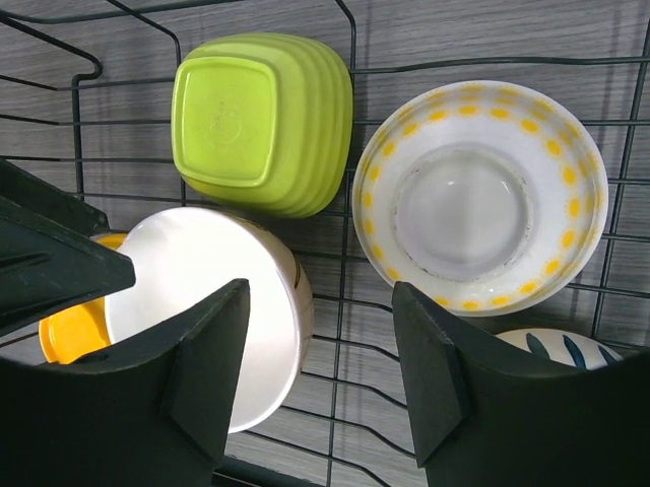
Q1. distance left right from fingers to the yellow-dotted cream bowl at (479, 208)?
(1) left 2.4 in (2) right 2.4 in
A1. 2

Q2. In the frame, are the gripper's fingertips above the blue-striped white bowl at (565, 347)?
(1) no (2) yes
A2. 2

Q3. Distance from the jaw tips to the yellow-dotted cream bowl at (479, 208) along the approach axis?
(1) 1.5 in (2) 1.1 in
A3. 2

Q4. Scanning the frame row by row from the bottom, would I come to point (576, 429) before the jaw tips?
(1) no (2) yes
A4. 2

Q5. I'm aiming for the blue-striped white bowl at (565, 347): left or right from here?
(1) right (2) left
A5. 1

